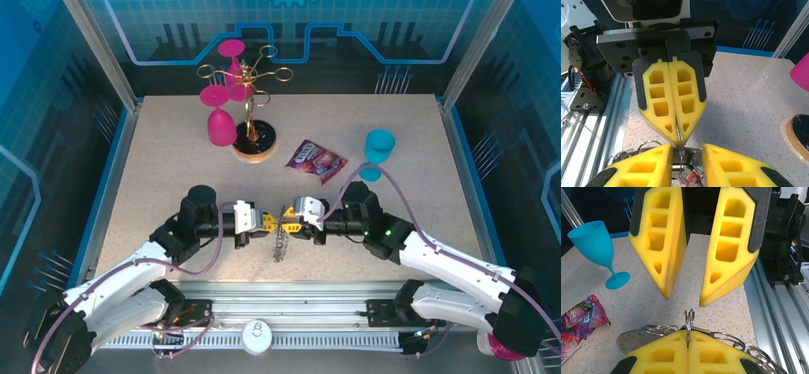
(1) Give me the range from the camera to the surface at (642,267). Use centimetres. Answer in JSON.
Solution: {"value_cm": 51.1}
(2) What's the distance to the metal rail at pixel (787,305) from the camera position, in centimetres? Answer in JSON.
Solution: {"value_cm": 31.5}
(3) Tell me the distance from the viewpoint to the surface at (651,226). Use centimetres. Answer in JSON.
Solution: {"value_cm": 8.9}
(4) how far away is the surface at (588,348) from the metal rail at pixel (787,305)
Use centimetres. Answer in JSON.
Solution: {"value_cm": 40.8}
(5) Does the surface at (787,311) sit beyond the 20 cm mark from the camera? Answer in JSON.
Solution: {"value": true}
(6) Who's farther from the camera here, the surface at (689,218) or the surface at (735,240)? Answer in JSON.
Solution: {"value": "surface at (689,218)"}
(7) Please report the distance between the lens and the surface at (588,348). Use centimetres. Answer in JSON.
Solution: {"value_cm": 33.4}
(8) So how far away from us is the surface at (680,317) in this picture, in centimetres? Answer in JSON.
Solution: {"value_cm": 34.5}
